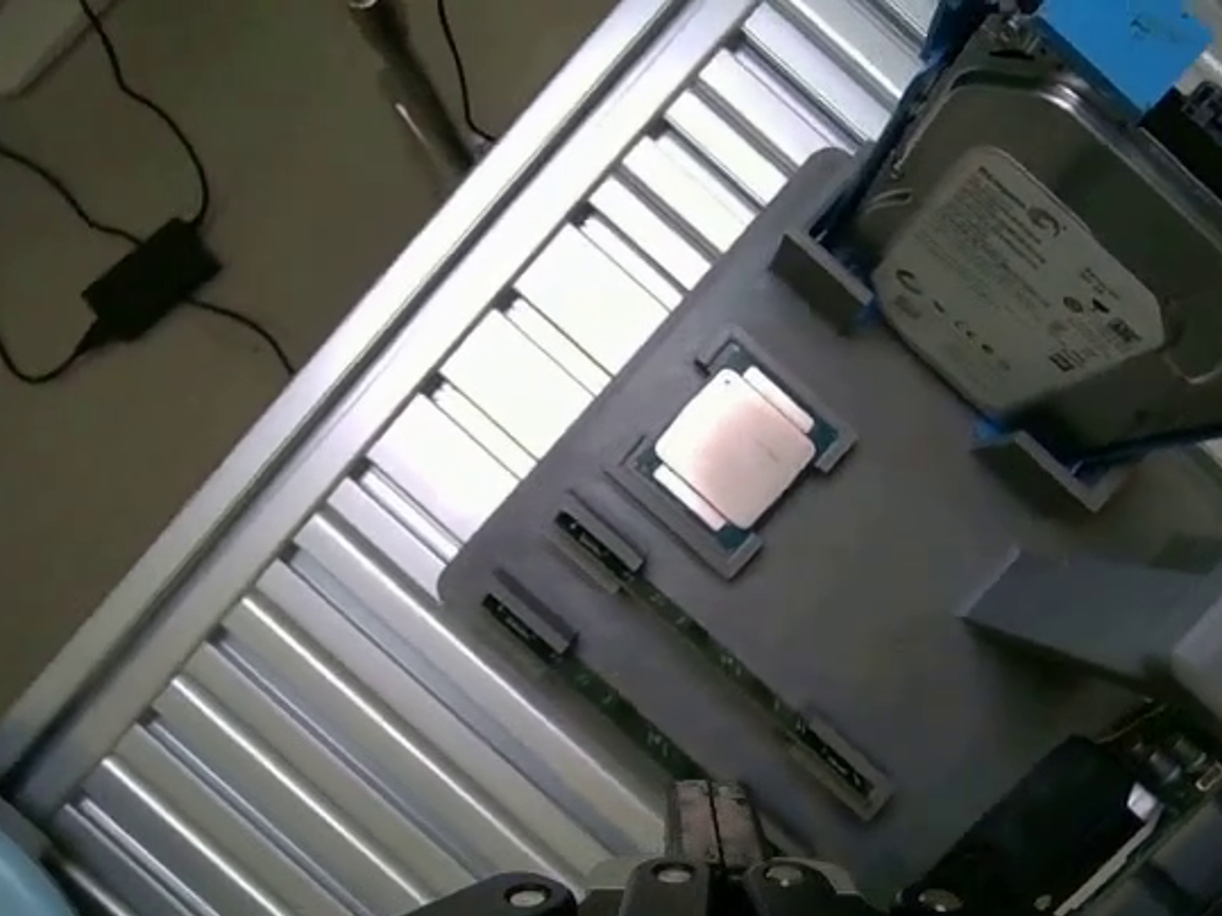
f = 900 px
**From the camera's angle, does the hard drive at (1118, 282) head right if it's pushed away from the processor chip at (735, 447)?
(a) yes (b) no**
a

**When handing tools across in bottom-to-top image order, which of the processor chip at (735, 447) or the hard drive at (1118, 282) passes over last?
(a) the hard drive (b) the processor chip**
a

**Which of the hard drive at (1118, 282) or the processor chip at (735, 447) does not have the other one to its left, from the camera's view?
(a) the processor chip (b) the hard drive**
a

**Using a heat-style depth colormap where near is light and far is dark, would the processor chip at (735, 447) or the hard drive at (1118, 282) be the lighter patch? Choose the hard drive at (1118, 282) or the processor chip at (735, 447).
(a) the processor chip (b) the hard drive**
b

